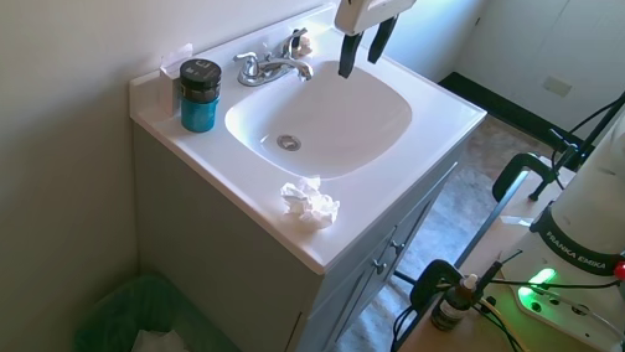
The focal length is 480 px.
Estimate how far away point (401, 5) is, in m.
0.794
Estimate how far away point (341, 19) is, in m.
0.719
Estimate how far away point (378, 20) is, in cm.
76.4
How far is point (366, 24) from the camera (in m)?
0.740
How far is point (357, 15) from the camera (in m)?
0.704
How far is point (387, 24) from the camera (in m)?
0.826
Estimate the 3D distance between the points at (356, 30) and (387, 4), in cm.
7.8
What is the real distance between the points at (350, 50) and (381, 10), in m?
0.076
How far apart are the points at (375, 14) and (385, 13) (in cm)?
3.2
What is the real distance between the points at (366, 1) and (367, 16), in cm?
3.4
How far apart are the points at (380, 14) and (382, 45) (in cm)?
10.2
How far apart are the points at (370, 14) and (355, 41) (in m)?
0.050
